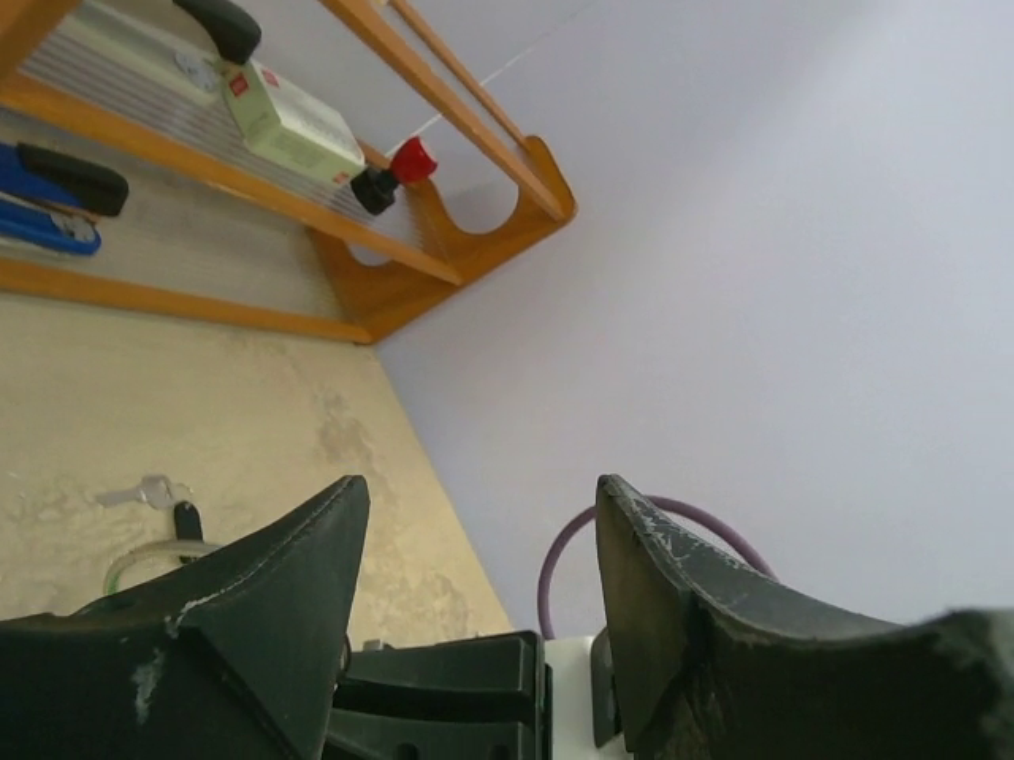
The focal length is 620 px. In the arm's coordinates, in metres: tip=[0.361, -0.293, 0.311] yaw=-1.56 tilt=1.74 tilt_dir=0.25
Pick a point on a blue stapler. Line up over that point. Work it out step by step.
Blue stapler: pixel (60, 193)
Spot straight below the gripper: left of the picture
Gap right in the picture ≈ -0.166 m (measured parallel to the ground, though from here the point appears right of the landing spot)
Gap up in the picture ≈ 0.297 m
Picture right, in the arm's axes = (cos(yaw), sin(yaw)) = (cos(-1.56), sin(-1.56)) = (0.011, -1.000)
Picture up, in the arm's axes = (-sin(yaw), cos(yaw)) = (1.000, 0.011)
Move = gap right × picture right + gap up × picture up = -0.166 × (0.011, -1.000) + 0.297 × (1.000, 0.011) = (0.295, 0.169) m
New position = tip + move = (0.361, -0.293) + (0.295, 0.169) = (0.656, -0.124) m
Distance to move = √(0.295² + 0.169²) = 0.340 m
Lined up to begin with (within 0.02 m)? 0.340 ≥ 0.02, so no
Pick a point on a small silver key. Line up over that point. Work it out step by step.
Small silver key: pixel (156, 491)
Spot straight below the gripper: left of the picture
Gap right in the picture ≈ 0.011 m
Gap up in the picture ≈ 0.209 m
Picture right, in the arm's axes = (cos(yaw), sin(yaw)) = (cos(-1.56), sin(-1.56)) = (0.011, -1.000)
Picture up, in the arm's axes = (-sin(yaw), cos(yaw)) = (1.000, 0.011)
Move = gap right × picture right + gap up × picture up = 0.011 × (0.011, -1.000) + 0.209 × (1.000, 0.011) = (0.209, -0.009) m
New position = tip + move = (0.361, -0.293) + (0.209, -0.009) = (0.570, -0.302) m
Distance to move = √(0.209² + (-0.009)²) = 0.209 m
Lined up to begin with (within 0.02 m)? 0.209 ≥ 0.02, so no
